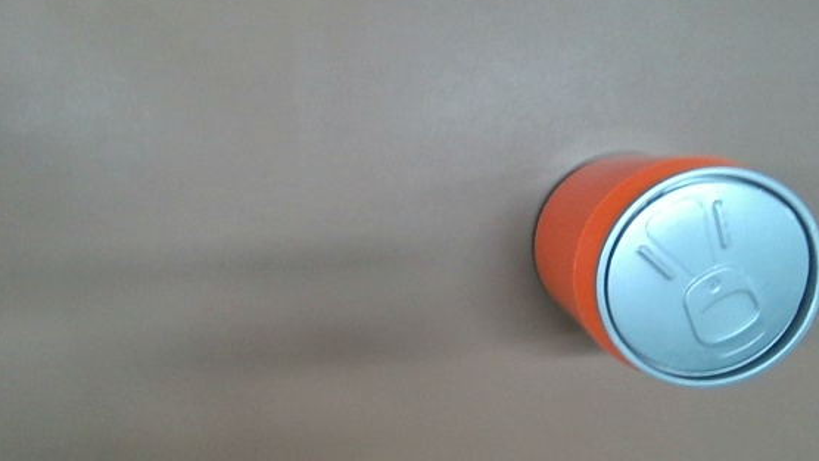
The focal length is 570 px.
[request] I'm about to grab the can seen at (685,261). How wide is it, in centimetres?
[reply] 16.5 centimetres, roughly.
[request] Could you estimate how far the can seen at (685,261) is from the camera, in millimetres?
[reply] I'd say 415 millimetres.
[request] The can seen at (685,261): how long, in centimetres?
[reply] Around 24.6 centimetres long.
